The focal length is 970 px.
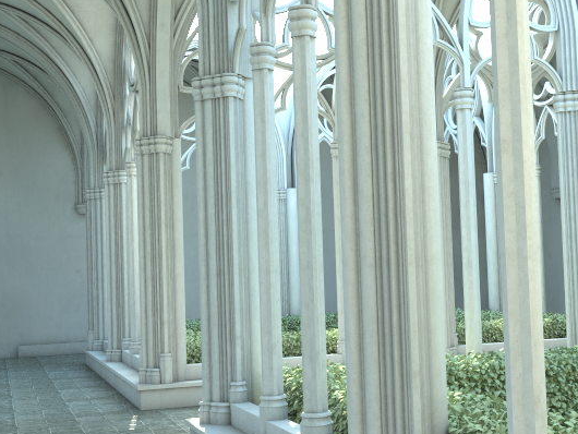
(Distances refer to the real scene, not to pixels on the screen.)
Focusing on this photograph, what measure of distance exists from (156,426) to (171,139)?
4.56 m

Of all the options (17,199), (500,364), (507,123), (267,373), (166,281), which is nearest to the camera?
(507,123)

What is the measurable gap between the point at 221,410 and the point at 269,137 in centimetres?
305

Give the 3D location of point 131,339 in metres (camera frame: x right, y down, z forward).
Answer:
(-2.82, 2.21, 17.74)

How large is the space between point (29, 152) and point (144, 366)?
13.6m

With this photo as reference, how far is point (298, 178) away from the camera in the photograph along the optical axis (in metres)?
7.79

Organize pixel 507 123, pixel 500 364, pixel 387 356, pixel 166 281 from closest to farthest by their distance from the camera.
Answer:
pixel 507 123 → pixel 387 356 → pixel 500 364 → pixel 166 281

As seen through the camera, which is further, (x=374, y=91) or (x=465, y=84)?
(x=465, y=84)

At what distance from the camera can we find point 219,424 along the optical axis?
10.2 metres

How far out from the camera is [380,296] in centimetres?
598

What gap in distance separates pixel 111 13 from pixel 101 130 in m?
4.38

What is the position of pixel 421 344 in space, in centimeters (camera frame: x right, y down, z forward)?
(82, 79, 594)

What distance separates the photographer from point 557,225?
88.6 ft

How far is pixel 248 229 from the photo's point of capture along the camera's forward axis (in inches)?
416

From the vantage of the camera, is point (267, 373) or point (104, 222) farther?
point (104, 222)

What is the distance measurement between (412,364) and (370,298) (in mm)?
491

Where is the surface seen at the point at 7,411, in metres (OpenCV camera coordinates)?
(-4.24, 2.94, 15.05)

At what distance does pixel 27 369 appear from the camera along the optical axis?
22.5 meters

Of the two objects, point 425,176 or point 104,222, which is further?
point 104,222

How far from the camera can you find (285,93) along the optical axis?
51.8 feet

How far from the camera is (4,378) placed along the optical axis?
2039 centimetres

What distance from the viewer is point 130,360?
1768cm

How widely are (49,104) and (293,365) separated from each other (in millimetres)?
14368
